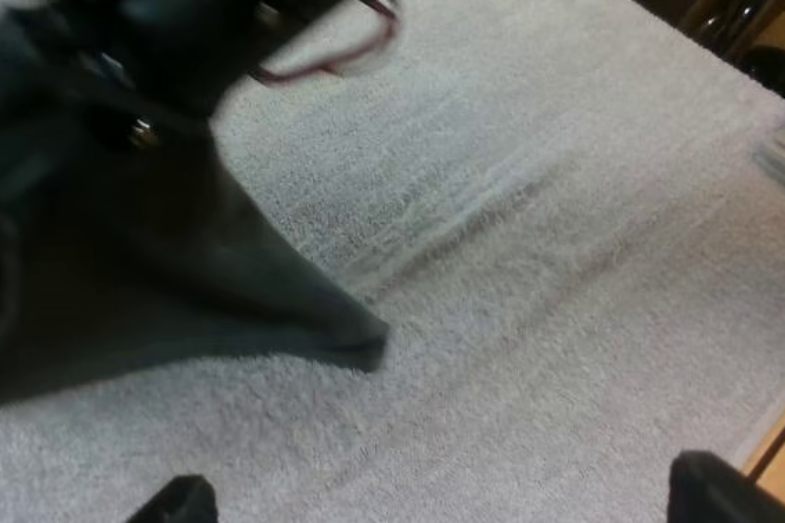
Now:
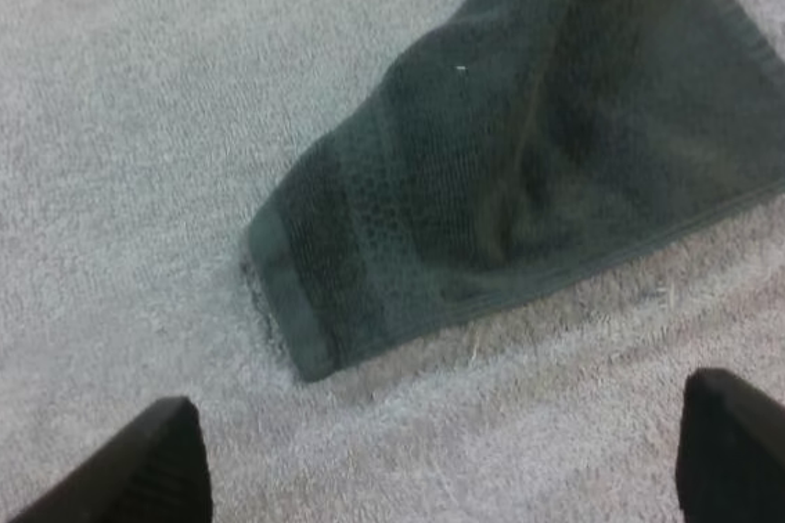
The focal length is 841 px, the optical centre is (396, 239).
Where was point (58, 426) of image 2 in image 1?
out of view
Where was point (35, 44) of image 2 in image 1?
out of view
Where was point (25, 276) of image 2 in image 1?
out of view
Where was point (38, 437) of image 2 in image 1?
out of view
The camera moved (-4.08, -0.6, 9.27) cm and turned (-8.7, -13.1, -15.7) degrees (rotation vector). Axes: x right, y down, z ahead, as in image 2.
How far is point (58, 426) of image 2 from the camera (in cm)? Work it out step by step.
In image 1: out of view, so can't triangulate
Estimated depth ≈ 29.4 cm
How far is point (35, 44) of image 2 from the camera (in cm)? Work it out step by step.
In image 1: out of view, so can't triangulate
Estimated depth ≈ 35.0 cm
